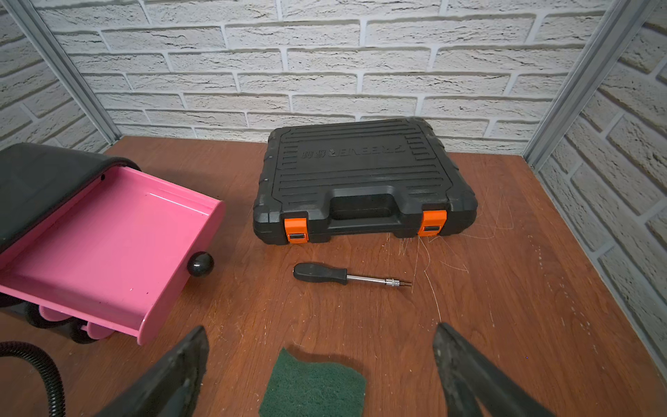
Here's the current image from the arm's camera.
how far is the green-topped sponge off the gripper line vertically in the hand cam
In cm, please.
down 21.0
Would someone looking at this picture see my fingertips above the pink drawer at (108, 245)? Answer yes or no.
No
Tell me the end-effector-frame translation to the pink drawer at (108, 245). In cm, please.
left 26.9, down 8.6, forward 17.6
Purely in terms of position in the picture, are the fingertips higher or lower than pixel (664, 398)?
Higher
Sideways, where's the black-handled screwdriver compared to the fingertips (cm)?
right 3.7
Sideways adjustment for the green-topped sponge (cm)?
left 1.1
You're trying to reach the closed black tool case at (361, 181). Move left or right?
right
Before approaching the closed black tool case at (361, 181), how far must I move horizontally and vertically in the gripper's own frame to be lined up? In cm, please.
right 6.7, down 6.1
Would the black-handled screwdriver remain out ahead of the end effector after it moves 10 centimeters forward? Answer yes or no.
Yes
